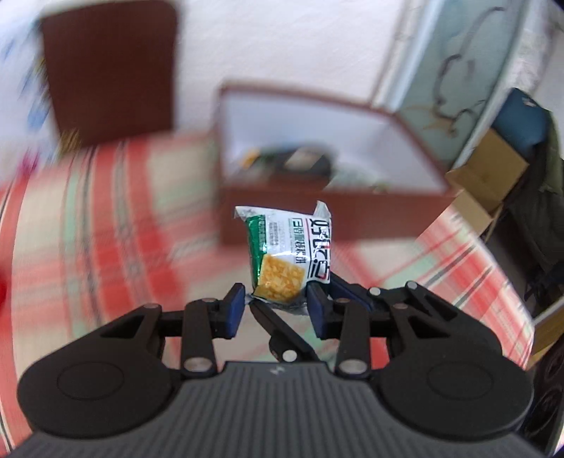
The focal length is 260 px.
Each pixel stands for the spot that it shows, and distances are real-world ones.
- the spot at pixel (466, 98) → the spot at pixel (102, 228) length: 126.3 centimeters.
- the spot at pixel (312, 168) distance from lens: 29.8 centimeters.
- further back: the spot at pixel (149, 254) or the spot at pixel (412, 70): The spot at pixel (412, 70).
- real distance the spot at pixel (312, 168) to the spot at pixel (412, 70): 51.7 centimeters.
